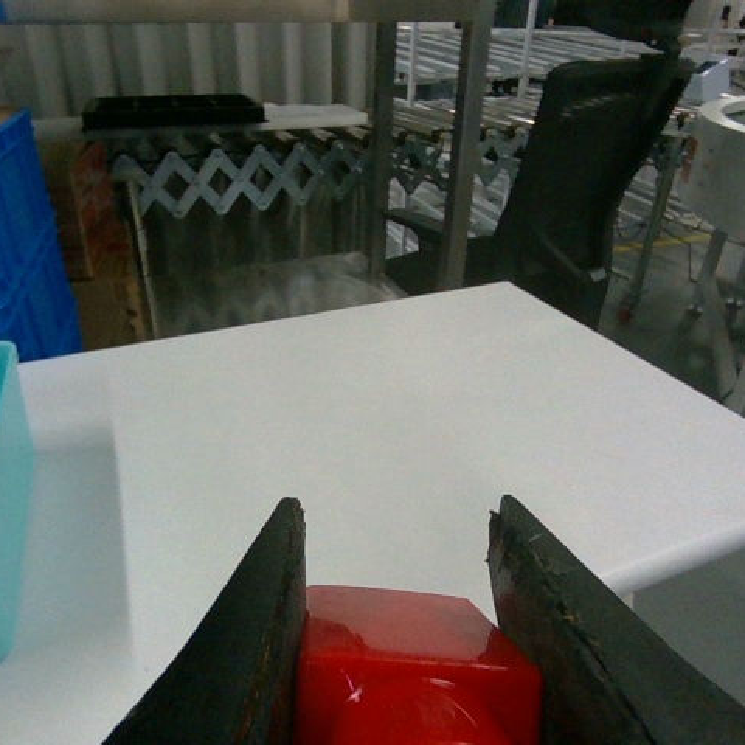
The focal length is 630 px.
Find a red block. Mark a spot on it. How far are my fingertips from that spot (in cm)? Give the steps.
Where the fingertips would meet: pixel (394, 529), depth ≈ 10.1 cm
Red block: pixel (412, 668), depth ≈ 7.7 cm
Forward = object depth − fingertip depth = 7.7 − 10.1 = -2.4 cm
Right of the fingertips ≈ 0.0 cm
Down from the fingertips ≈ 1.2 cm
Total distance = √(forward² + right² + down²) = √((-2.4)² + 0.0² + 1.2²) = 2.7 cm
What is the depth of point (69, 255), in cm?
108.0
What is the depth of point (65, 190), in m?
1.03
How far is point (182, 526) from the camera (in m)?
0.46
